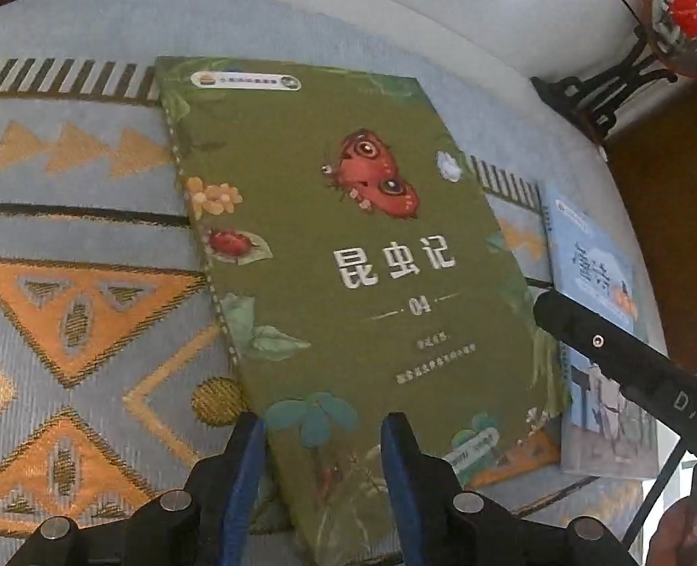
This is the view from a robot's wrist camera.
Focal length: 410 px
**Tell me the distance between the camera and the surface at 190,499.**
About 2.7 inches from the camera.

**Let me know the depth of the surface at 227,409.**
Looks like 4.8 inches.

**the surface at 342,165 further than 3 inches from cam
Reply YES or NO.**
YES

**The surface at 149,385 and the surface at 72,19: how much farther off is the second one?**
Approximately 1.3 inches.

